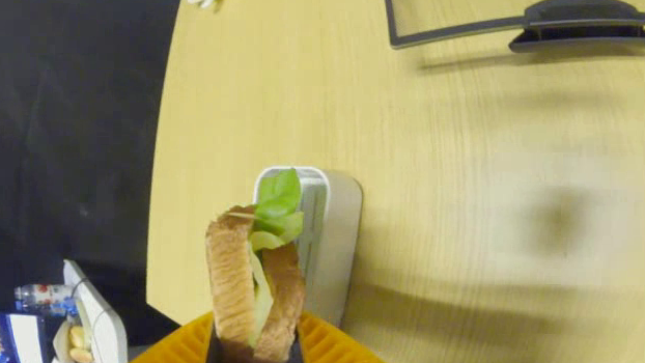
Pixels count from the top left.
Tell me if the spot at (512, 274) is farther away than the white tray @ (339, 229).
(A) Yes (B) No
(B)
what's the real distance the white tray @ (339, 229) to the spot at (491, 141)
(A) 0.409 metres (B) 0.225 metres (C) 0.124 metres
(C)
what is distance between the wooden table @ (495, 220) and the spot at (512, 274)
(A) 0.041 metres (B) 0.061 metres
(A)
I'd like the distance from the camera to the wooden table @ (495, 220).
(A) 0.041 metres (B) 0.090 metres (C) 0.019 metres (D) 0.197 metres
(D)
